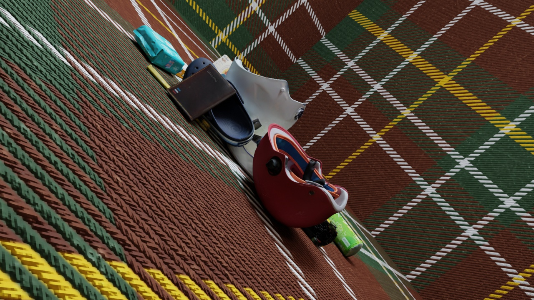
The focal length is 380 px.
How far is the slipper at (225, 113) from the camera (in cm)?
90.0
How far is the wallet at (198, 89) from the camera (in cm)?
84.2
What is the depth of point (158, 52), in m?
0.939
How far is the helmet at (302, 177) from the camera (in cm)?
83.9
